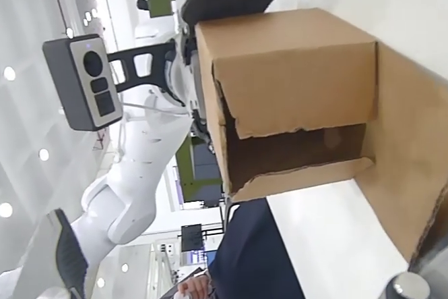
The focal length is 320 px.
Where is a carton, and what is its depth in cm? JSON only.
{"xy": [306, 100], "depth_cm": 14.3}
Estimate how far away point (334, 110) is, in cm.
14.7
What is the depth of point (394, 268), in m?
0.164
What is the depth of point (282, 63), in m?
0.135
